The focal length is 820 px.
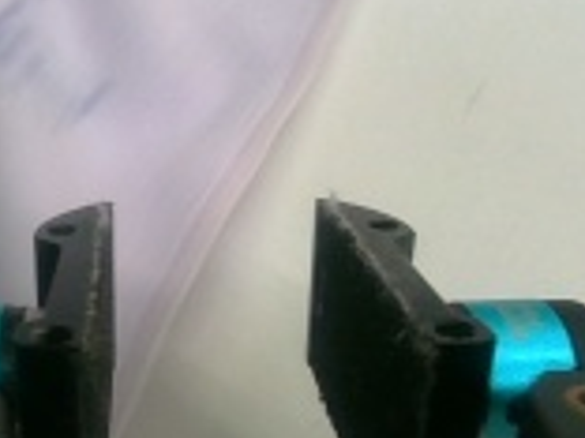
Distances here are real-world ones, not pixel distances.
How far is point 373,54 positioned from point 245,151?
3.8 cm

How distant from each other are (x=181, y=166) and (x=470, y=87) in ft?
0.20

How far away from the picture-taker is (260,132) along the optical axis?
0.16m

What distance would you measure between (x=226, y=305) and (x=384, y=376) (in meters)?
0.06

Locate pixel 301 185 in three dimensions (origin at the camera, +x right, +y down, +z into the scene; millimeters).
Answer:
(1, -6, 157)

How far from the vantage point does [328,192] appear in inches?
6.17

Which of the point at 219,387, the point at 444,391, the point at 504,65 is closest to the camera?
the point at 444,391

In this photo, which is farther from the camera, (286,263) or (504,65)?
(504,65)

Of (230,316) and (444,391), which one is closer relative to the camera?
(444,391)

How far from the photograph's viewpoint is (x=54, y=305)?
0.07m

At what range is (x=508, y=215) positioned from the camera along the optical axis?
159mm

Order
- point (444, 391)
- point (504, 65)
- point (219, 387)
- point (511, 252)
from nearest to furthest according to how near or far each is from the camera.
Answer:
point (444, 391) < point (219, 387) < point (511, 252) < point (504, 65)

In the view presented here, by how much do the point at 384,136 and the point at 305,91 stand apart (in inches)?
0.72

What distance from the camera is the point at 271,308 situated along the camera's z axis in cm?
14.2

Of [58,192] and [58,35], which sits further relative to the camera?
[58,35]

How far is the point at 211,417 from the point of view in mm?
130

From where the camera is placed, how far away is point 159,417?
0.13 metres

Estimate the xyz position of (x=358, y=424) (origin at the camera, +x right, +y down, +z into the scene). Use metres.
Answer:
(0.007, 0.022, 0.089)

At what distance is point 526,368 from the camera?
0.259 feet

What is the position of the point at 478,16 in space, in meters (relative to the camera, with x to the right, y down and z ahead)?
(0.038, -0.043, 0.187)

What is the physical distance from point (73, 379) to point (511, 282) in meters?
0.10

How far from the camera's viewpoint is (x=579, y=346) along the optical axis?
0.266 ft
